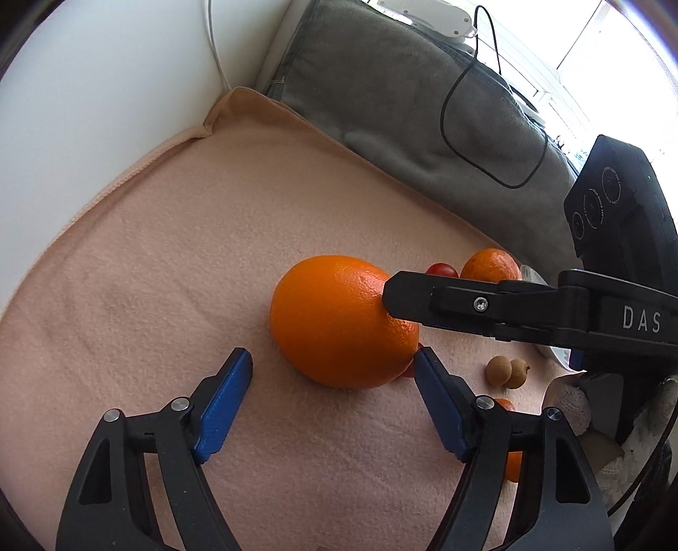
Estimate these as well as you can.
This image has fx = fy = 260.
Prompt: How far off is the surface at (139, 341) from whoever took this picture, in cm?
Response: 9.7 centimetres.

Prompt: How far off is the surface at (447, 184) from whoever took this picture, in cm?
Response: 28.3 centimetres.

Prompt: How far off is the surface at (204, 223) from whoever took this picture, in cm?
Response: 15.4 centimetres.

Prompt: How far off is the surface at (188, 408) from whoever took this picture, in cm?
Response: 6.8 centimetres.

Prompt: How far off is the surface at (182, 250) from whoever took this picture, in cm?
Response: 13.6 centimetres.

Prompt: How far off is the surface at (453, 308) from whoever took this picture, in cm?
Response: 8.2 centimetres.

